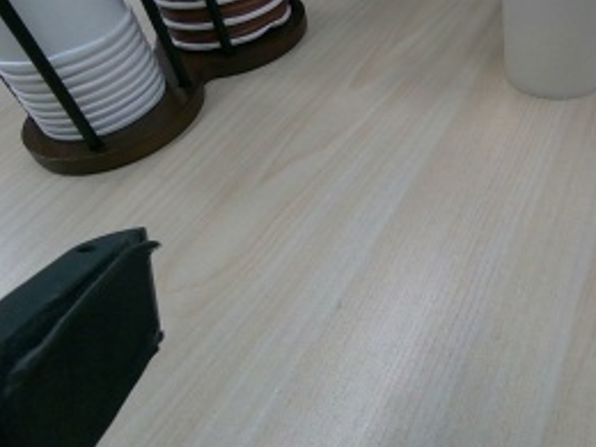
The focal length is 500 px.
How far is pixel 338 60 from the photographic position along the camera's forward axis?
31.1 centimetres

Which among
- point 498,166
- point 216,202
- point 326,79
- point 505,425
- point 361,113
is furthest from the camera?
point 326,79

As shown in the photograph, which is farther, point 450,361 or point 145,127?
point 145,127

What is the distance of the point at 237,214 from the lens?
0.777 feet

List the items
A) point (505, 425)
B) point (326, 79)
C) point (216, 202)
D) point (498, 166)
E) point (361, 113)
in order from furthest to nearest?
point (326, 79)
point (361, 113)
point (216, 202)
point (498, 166)
point (505, 425)

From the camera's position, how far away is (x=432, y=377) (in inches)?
6.45

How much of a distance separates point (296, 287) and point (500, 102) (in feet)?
0.49

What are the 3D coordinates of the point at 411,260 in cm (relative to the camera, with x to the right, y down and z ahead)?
(4.6, 1.5, 19.7)

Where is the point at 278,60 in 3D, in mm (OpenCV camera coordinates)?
(-12, -106, 325)

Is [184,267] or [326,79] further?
[326,79]

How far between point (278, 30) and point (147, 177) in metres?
0.14

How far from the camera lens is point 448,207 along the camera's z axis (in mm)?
211

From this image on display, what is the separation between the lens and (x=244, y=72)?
1.059 feet

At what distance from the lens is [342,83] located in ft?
0.96

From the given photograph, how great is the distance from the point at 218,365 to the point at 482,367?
9.3 centimetres

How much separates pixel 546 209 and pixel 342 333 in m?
0.10

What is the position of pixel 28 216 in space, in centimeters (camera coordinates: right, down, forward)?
(-13.6, -0.4, 27.0)

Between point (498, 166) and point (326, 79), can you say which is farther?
point (326, 79)

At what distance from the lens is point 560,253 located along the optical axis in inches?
7.18

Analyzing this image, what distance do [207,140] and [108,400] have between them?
8.57 inches

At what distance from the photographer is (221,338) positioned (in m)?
0.19

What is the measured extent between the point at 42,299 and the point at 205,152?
214 mm

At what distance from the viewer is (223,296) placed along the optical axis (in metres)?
0.21
